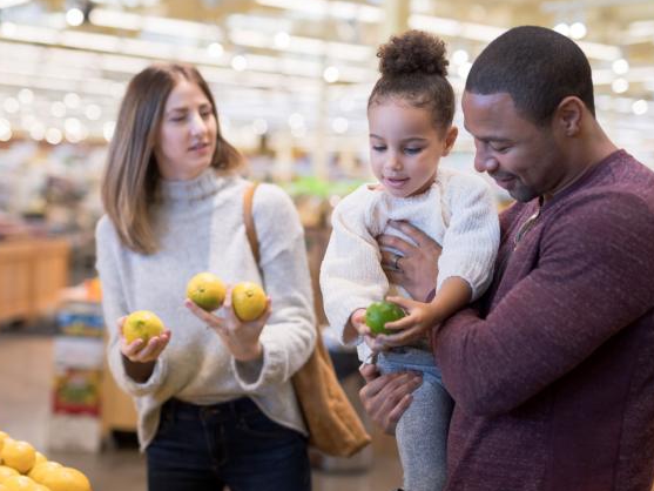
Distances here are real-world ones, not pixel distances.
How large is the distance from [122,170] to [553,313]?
143cm

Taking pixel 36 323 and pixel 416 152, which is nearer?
pixel 416 152

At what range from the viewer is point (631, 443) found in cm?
157

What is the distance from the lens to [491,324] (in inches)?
60.8

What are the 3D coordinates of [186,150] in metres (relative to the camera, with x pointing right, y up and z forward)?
(-0.35, 0.23, 2.58)

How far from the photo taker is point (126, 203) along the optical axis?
2.58 m

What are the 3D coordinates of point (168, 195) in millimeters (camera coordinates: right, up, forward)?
(-407, 128, 2664)

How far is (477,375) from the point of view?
1.55 metres

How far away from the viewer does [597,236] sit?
1.49m

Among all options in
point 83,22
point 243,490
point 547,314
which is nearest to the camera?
point 547,314

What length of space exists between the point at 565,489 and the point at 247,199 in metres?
1.27

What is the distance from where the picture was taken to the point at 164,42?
20455 mm

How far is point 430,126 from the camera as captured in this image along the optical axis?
1861 millimetres

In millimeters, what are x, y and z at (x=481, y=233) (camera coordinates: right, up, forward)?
(263, 21, 1777)

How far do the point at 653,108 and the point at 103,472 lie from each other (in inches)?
849

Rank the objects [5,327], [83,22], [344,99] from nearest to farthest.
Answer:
1. [83,22]
2. [5,327]
3. [344,99]

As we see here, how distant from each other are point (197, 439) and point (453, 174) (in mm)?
1020

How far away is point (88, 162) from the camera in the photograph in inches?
1055

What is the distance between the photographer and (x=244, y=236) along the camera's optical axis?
2.59 metres

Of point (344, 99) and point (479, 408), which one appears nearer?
point (479, 408)

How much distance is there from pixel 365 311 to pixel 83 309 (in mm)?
5622

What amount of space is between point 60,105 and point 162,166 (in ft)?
104

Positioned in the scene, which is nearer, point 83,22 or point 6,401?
point 6,401
